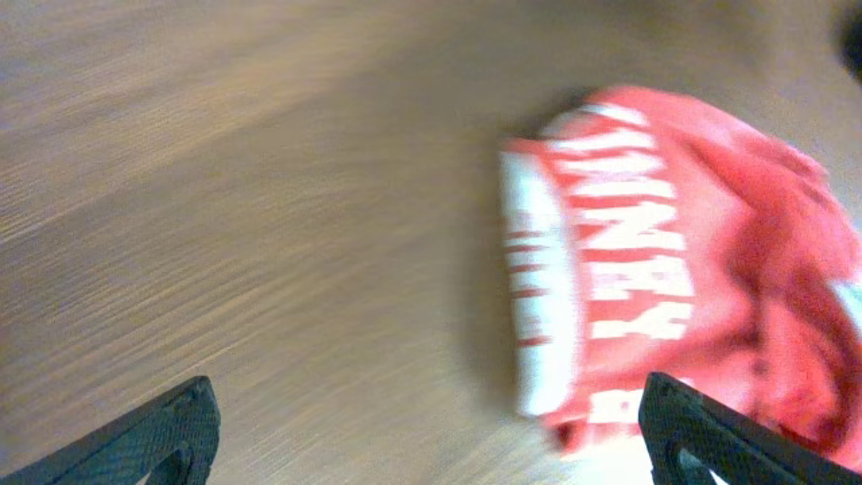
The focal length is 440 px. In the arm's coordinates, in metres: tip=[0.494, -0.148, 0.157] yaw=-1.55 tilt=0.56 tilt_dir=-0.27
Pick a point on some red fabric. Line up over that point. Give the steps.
Red fabric: at (764, 349)
Where the gripper would land: (380, 323)
Error right in the picture ≈ 0.227 m
Error up in the picture ≈ -0.015 m
Picture right, in the arm's axes = (cos(yaw), sin(yaw)) = (cos(-1.55), sin(-1.55)) = (0.021, -1.000)
Picture up, in the arm's axes = (-sin(yaw), cos(yaw)) = (1.000, 0.021)
Move = error right × picture right + error up × picture up = 0.227 × (0.021, -1.000) + (-0.015) × (1.000, 0.021) = (-0.010, -0.227) m
Target = tip + move = (0.494, -0.148) + (-0.010, -0.227) = (0.484, -0.375) m
Length of the move = √((-0.010)² + (-0.227)²) = 0.227 m
Lined up to begin with (within 0.02 m)? 0.227 ≥ 0.02, so no
